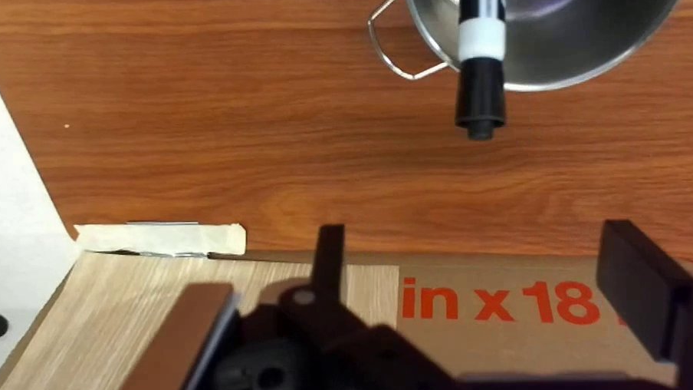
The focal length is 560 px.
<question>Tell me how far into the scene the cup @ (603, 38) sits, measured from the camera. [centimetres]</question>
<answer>20.2 cm</answer>
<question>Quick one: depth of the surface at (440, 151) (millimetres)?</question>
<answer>303 mm</answer>
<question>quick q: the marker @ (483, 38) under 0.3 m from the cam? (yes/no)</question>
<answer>Yes</answer>
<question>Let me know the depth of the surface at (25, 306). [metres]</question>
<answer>1.513 m</answer>
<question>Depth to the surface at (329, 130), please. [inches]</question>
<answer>12.0 in</answer>
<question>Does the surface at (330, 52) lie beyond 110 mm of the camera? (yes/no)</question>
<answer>Yes</answer>
